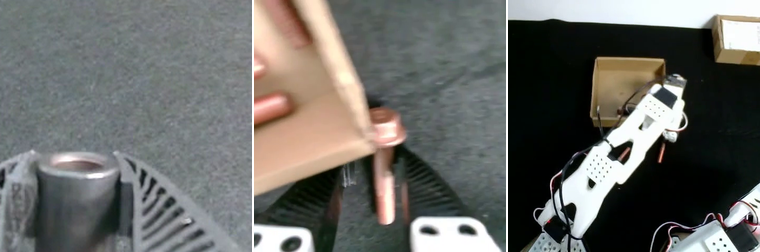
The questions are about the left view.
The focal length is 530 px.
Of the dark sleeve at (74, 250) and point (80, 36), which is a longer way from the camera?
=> point (80, 36)
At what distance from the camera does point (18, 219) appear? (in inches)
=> 4.5
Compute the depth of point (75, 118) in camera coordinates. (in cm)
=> 26.5
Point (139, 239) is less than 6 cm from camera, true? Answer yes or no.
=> no
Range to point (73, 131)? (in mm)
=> 261
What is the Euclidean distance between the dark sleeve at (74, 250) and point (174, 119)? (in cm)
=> 15.9
